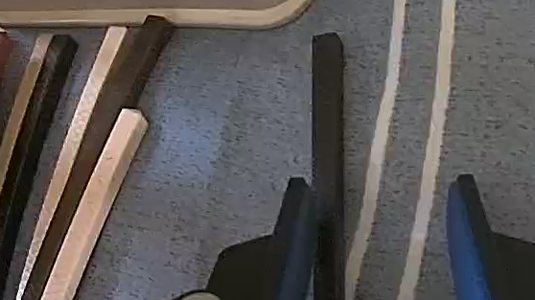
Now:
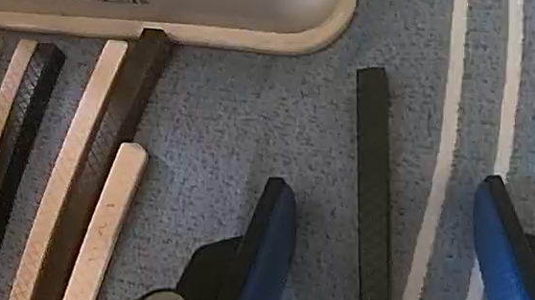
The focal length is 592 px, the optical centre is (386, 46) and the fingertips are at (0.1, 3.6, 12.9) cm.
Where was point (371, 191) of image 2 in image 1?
[323, 136]
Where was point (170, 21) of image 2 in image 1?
[162, 7]
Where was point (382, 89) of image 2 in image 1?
[335, 51]
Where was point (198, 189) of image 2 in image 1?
[183, 143]
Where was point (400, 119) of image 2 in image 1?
[353, 76]
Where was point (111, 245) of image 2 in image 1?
[110, 194]
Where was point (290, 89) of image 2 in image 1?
[261, 57]
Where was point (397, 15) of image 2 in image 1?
out of view
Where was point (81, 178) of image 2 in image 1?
[88, 141]
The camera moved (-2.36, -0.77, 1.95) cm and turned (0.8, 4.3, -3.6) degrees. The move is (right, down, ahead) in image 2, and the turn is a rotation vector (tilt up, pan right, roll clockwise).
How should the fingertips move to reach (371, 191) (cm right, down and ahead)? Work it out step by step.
Match in image 1: (323, 136)
Lens distortion: small
Corrected for the turn = (323, 136) rotated by (-0.8, -4.3, 3.6) degrees = (272, 140)
Parallax in x = 272 − 371 = -99 px
Pixels from centre = 272 − 386 = -114 px
Depth = (focal length × move right − pixels from centre × move ahead) / parallax = (592 × (-2.36) − (-114) × 1.95) / (-99) = (-1397.12 − (-222.3)) / (-99) = -1174.82 / (-99) = 11.9 cm
Right of the camera = (x − centre x) × depth / focal length = (371 − 386) × 11.9 / 592 = -0.3 cm
Down from the camera = (y − centre y) × depth / focal length = (191 − 46) × 11.9 / 592 = 2.9 cm
From the fingertips = (right, down, depth) − fingertips = (-0.3, 2.9, 11.9) − (0.1, 3.6, 12.9) = (-0.4, -0.7, -1.0) cm
Between the fingers? yes
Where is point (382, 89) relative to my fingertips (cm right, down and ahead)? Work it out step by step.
Match in image 1: (335, 51)
Lens distortion: small
Corrected for the turn = (335, 51) rotated by (-0.8, -4.3, 3.6) degrees = (289, 55)
Parallax in x = 289 − 382 = -93 px
Pixels from centre = 289 − 386 = -97 px
Depth = (focal length × move right − pixels from centre × move ahead) / parallax = (592 × (-2.36) − (-97) × 1.95) / (-93) = (-1397.12 − (-189.15)) / (-93) = -1207.97 / (-93) = 13.0 cm
Right of the camera = (x − centre x) × depth / focal length = (382 − 386) × 13.0 / 592 = -0.1 cm
Down from the camera = (y − centre y) × depth / focal length = (89 − 46) × 13.0 / 592 = 0.9 cm
From the fingertips = (right, down, depth) − fingertips = (-0.1, 0.9, 13.0) − (0.1, 3.6, 12.9) = (-0.2, -2.7, 0.1) cm
Between the fingers? no
